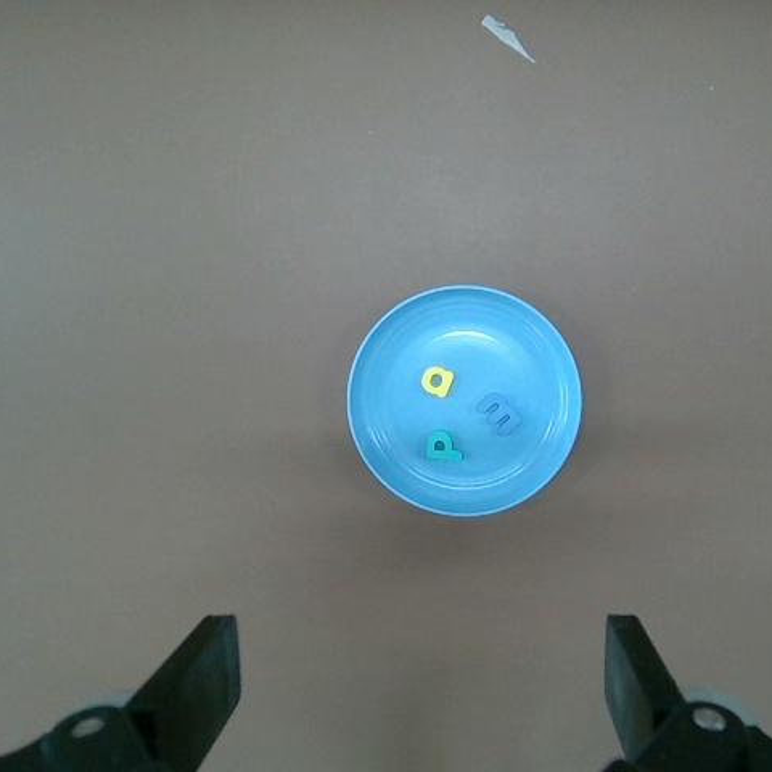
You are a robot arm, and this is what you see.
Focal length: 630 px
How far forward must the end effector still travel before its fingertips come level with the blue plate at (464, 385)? 38.7cm
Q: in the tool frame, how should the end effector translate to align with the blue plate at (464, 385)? 1.0cm right, 3.5cm up
